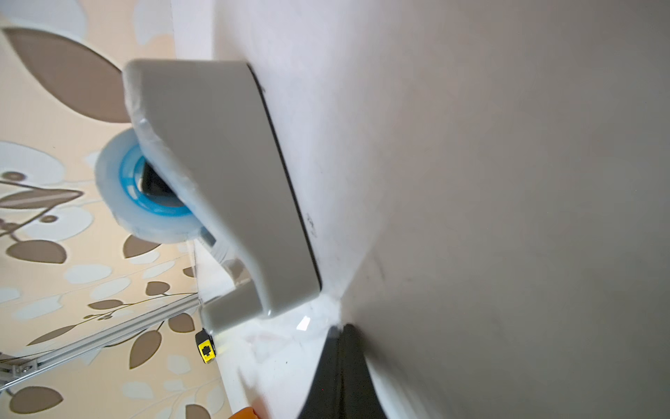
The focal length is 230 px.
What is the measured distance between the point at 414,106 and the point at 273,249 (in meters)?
0.076

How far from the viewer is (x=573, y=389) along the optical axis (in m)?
0.046

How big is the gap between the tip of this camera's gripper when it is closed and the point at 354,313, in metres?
0.011

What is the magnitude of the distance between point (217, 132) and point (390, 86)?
0.076m

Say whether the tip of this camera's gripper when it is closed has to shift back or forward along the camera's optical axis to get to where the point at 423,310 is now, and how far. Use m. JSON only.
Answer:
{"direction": "back", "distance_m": 0.027}

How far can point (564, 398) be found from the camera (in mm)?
48

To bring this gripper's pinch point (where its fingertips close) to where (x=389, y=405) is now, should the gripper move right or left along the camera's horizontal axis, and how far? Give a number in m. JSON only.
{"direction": "right", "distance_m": 0.018}

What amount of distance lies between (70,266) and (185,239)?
0.563 meters

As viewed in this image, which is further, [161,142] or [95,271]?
[95,271]

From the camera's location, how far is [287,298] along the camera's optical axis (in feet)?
0.329

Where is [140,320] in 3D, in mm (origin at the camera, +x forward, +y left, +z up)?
(759, 649, -347)

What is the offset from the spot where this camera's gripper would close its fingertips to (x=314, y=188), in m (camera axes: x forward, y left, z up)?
(0.003, 0.011, 0.057)

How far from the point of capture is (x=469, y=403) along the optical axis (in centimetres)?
6.5

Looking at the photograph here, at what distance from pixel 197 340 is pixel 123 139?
0.754 m

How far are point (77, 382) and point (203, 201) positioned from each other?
0.997 m

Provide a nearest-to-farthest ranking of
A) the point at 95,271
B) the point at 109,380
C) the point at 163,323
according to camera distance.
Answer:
the point at 95,271 → the point at 109,380 → the point at 163,323

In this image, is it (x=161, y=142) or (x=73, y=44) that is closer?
(x=161, y=142)

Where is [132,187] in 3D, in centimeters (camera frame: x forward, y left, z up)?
(9.6, 8.5, 0.7)

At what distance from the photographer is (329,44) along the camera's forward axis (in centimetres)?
6.8

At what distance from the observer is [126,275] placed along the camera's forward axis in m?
0.549

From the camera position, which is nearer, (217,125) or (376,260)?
(376,260)

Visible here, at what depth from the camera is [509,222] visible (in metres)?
0.048

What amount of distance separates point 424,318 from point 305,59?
85 millimetres

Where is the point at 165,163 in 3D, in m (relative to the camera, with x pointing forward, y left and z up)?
(0.089, 0.066, 0.015)

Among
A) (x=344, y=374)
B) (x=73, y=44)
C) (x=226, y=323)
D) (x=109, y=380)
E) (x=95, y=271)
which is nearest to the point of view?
(x=344, y=374)

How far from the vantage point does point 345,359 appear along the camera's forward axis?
0.074m

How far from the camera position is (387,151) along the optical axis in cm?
6.3
